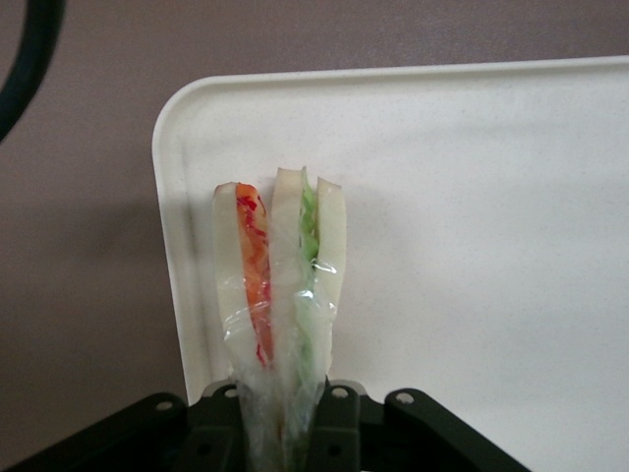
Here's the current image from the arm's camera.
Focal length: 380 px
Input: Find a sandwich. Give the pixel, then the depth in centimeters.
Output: (280, 296), 13.7 cm
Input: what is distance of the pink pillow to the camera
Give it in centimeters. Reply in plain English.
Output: This image doesn't seem to have a pink pillow in it.
